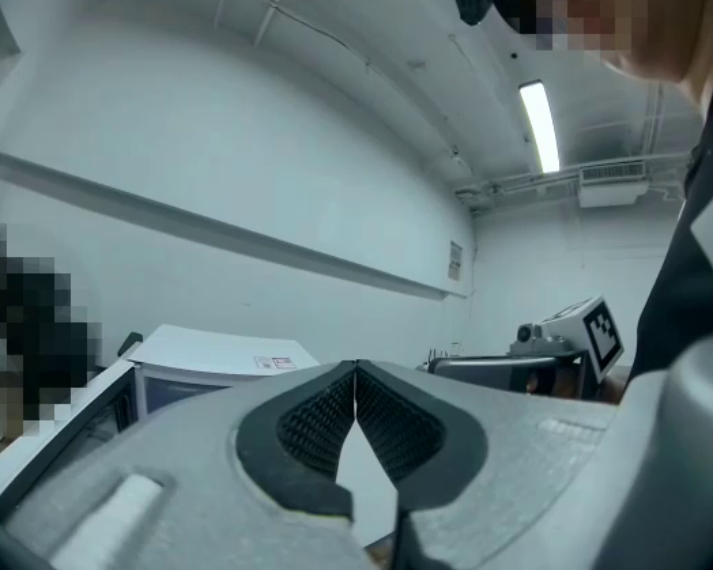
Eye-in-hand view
Query: How much distance separates the camera from pixel x=195, y=382 (meters)?
Result: 0.34 m
Query: Which is closest to the camera between pixel x=343, y=257 and pixel x=501, y=333?
Result: Pixel x=343, y=257
Query: the microwave at x=219, y=354 further than 0.6 m from cam
Answer yes or no. Not visible? Then just say 'unknown'.
Result: No
